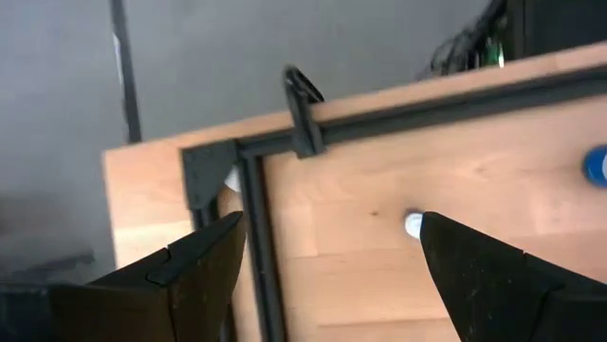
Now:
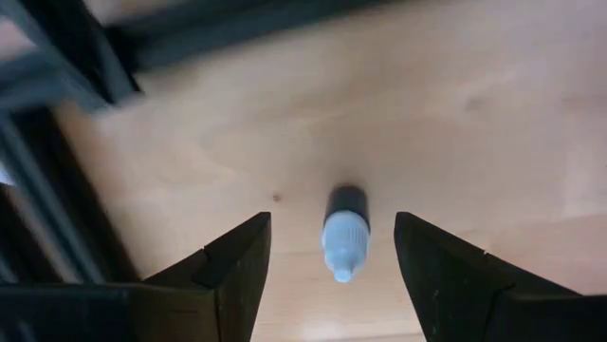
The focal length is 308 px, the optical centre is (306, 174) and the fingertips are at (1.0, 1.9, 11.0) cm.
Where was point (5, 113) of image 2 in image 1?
[253, 154]
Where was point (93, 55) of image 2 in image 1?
[312, 132]
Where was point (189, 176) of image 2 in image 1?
[327, 198]
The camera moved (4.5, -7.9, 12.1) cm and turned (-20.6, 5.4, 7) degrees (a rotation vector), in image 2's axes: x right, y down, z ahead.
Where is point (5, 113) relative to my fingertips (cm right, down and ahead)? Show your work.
Match in image 1: (253, 154)
Lens distortion: small
With the camera's turn undone = (253, 154) rotated by (20.6, -5.4, -7) degrees = (206, 43)
Disparity in x = 206 - 5 = 201 px
Pixels from centre = 206 - 306 = -100 px
Depth = (focal length * move right - pixels from centre * move ahead) / disparity = (308 * 4.5 - (-100) * 12.1) / 201 = (1386 - (-1210)) / 201 = 2596 / 201 = 12.9 cm
Right of the camera ~ -12.8 cm
Down from the camera ~ -2.6 cm
From the fingertips = (right, down, depth) - fingertips = (-12.8, -2.6, 12.9) - (1.0, 1.9, 11.0) = (-13.8, -4.5, 1.9) cm
Between the fingers? no
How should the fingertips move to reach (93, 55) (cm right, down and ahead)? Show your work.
Match in image 1: (312, 132)
Lens distortion: small
With the camera's turn undone = (312, 132) rotated by (20.6, -5.4, -7) degrees = (268, 9)
Disparity in x = 268 - 93 = 175 px
Pixels from centre = 268 - 306 = -38 px
Depth = (focal length * move right - pixels from centre * move ahead) / disparity = (308 * 4.5 - (-38) * 12.1) / 175 = (1386 - (-459.8)) / 175 = 1845.8 / 175 = 10.5 cm
Right of the camera = (x - centre x) * depth / focal length = (93 - 306) * 10.5 / 308 = -7.3 cm
Down from the camera = (y - centre y) * depth / focal length = (55 - 174) * 10.5 / 308 = -4.1 cm
From the fingertips = (right, down, depth) - fingertips = (-7.3, -4.1, 10.5) - (1.0, 1.9, 11.0) = (-8.3, -6.0, -0.5) cm
Between the fingers? no
